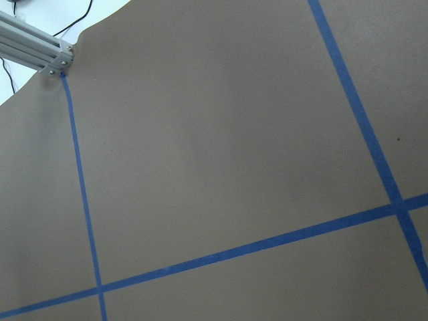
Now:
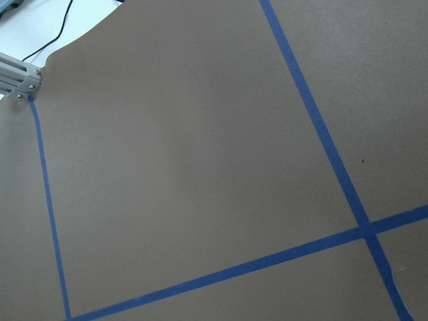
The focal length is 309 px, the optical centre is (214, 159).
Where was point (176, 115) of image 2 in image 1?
[229, 43]
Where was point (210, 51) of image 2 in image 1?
out of view
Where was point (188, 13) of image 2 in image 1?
out of view
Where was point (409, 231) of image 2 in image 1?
out of view
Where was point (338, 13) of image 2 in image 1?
out of view
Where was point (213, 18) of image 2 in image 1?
out of view
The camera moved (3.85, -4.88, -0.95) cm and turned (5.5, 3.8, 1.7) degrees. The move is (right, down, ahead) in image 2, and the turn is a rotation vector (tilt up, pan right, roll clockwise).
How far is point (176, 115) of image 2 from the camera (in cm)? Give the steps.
Same point in image 1: (229, 43)
Lens distortion: small
Corrected for the turn = (229, 43) rotated by (-5.5, -3.8, -1.7) degrees = (205, 76)
Parallax in y = 76 − 115 = -39 px
Pixels from centre = 76 − 159 = -83 px
Depth = (focal length × move down − pixels from centre × move ahead) ÷ parallax = (309 × (-4.88) − (-83) × (-0.95)) ÷ (-39) = (-1507.92 − 78.85) ÷ (-39) = -1586.77 ÷ (-39) = 40.7 cm
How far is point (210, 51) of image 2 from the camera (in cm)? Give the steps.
Same point in image 1: out of view, so can't triangulate
Depth ≈ 39.6 cm
